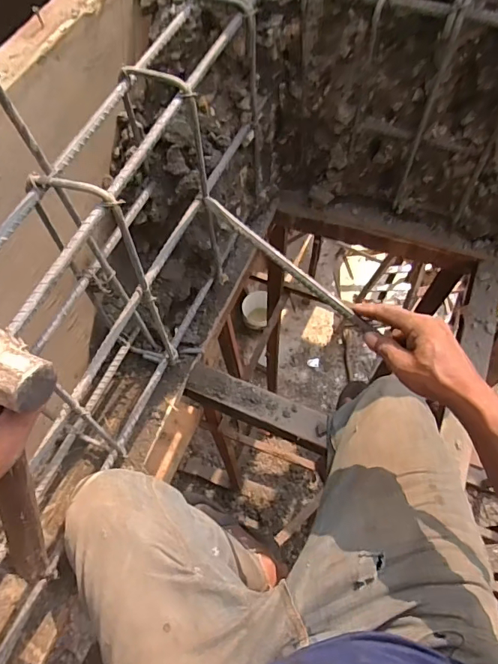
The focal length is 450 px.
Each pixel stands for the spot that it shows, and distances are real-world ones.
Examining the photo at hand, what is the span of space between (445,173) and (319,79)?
0.836 ft

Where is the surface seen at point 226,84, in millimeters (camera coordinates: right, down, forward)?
(-31, -350, 634)

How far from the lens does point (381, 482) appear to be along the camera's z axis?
56.5cm

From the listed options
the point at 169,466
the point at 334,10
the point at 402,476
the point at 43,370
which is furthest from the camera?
the point at 169,466

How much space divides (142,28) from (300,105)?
0.261m

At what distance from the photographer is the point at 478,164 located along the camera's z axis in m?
0.698

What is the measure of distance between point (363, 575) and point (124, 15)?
2.364 ft

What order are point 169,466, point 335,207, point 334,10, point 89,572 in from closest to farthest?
1. point 89,572
2. point 334,10
3. point 335,207
4. point 169,466

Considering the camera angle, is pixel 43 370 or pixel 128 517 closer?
pixel 43 370

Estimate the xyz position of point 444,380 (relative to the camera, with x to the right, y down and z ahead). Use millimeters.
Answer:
(184, 46, 424)

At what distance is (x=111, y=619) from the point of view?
47.9 centimetres

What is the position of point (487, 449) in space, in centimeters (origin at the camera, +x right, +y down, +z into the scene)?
(22.1, 10.9, 41.5)

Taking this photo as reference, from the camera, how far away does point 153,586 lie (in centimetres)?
48.5

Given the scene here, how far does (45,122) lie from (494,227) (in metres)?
0.710

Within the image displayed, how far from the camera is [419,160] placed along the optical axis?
737 mm

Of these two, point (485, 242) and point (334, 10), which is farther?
point (485, 242)

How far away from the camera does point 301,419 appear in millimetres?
704

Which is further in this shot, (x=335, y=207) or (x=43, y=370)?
(x=335, y=207)

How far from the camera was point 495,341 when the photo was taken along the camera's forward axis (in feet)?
2.483

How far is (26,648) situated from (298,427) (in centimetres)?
45.6

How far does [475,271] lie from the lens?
828 mm

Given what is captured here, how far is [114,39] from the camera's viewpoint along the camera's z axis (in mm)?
556
